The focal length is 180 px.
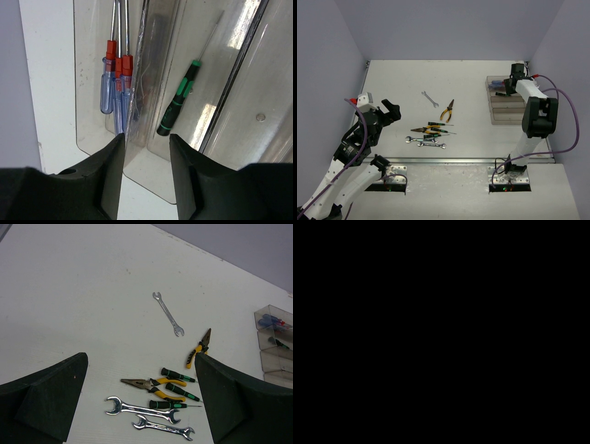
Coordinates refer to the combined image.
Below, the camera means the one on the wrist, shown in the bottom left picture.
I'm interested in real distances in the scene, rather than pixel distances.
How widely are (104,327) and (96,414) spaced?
0.631 feet

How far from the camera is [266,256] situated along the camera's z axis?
676mm

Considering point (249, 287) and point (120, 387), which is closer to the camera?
point (120, 387)

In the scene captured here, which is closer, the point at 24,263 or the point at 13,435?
the point at 13,435

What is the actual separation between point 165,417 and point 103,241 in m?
0.50

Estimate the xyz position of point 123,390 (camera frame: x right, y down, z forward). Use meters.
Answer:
(-0.054, 0.119, 0.397)

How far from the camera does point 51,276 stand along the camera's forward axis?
42.1cm

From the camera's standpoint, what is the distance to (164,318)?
503 millimetres

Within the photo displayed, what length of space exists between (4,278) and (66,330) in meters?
0.17

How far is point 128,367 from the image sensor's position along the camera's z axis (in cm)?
41.8

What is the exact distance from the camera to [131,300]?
18.96 inches

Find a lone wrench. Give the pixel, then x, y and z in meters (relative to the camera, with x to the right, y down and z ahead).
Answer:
[167, 314], at (0.057, -0.064, 0.511)

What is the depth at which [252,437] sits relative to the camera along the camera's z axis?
73mm

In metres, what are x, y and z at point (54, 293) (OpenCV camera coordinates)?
(-0.215, -0.100, 0.411)

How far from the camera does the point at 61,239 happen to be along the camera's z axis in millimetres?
465

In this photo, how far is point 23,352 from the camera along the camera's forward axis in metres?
0.35

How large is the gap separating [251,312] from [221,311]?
0.508 ft

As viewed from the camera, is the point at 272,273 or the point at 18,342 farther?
the point at 272,273
